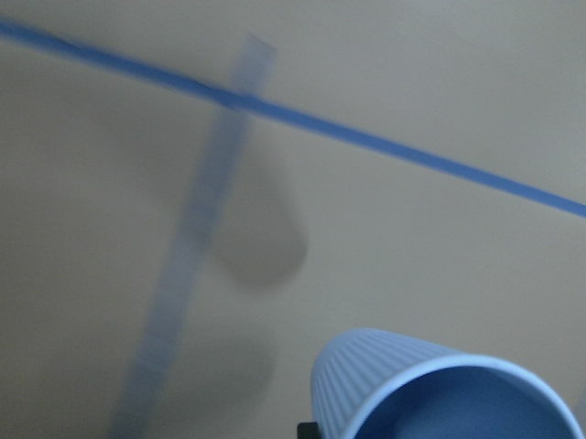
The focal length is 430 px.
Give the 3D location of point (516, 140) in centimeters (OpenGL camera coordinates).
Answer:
(16.1, 5.9, -30.7)

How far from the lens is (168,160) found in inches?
9.74

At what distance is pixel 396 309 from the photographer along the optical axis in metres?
0.316

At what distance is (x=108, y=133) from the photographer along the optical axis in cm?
23.6

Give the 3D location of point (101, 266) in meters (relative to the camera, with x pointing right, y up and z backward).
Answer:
(-0.114, -0.026, -0.252)

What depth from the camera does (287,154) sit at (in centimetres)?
26.5

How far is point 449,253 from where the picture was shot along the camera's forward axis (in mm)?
316

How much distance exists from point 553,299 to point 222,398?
0.280m

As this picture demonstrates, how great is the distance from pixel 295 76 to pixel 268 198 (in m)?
0.075

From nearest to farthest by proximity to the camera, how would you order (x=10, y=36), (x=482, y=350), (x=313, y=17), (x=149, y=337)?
1. (x=10, y=36)
2. (x=313, y=17)
3. (x=149, y=337)
4. (x=482, y=350)

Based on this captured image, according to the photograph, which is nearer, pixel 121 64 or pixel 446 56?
pixel 121 64

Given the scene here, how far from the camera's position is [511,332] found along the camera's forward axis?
1.156ft

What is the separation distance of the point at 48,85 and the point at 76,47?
0.025 meters

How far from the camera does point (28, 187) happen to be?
23.2 centimetres

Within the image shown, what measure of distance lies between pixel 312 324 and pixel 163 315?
101mm

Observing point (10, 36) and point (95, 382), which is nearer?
point (10, 36)

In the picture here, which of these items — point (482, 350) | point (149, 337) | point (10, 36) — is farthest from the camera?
point (482, 350)

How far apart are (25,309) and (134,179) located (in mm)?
99

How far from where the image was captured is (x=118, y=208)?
9.71 inches

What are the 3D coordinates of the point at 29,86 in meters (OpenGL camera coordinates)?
(-0.137, 0.071, -0.221)

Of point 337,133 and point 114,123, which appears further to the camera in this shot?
point 337,133

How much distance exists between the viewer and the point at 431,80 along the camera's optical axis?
279 mm

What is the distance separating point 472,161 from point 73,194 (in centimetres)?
26.0
